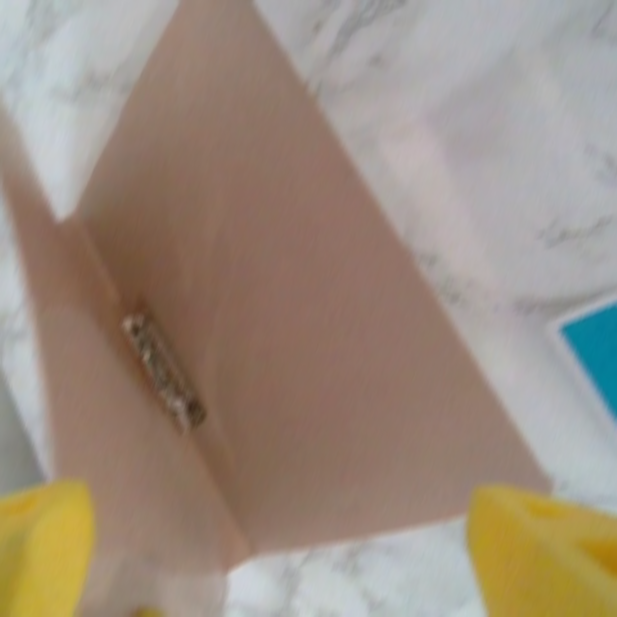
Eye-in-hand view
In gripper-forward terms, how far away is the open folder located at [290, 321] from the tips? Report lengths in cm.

18.7 cm ahead.

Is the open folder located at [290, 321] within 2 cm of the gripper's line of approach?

No

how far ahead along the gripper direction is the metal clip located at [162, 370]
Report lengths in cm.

24.5 cm from the fingertips.

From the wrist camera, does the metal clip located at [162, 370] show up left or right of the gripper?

Left, that's it.

